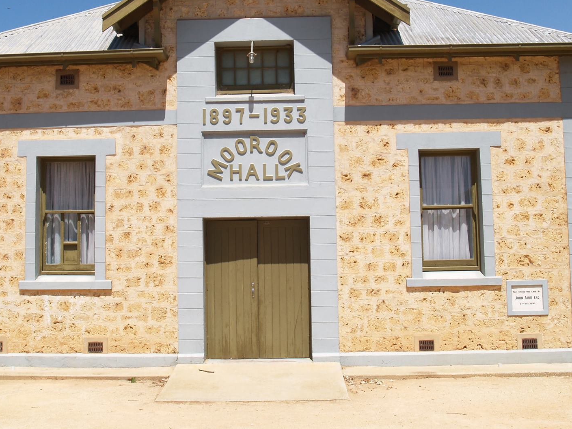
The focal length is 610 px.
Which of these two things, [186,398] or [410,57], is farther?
[410,57]

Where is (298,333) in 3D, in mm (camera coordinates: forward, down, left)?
(10060, 1909, -201)

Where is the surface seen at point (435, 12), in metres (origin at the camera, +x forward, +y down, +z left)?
(11.50, -3.80, -2.80)

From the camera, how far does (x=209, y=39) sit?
984 cm

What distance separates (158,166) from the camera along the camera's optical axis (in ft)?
32.1

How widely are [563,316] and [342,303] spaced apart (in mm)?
3458

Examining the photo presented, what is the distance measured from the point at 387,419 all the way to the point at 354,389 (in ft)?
4.49

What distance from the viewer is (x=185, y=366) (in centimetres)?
959

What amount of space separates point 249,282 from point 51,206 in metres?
3.54

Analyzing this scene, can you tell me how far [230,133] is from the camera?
32.3ft

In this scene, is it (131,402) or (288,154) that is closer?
(131,402)

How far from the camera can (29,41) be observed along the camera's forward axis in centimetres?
1031

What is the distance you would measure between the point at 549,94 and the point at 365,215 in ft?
11.8

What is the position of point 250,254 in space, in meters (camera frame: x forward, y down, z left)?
(10.04, 0.65, 0.59)

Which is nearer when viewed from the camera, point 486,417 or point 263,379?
point 486,417

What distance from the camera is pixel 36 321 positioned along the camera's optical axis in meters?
9.70

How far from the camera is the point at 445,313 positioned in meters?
9.89

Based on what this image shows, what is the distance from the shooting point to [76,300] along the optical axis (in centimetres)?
969

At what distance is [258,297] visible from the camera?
10.0 m

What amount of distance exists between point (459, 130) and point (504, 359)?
3.64m

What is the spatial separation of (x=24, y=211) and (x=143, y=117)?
96.6 inches
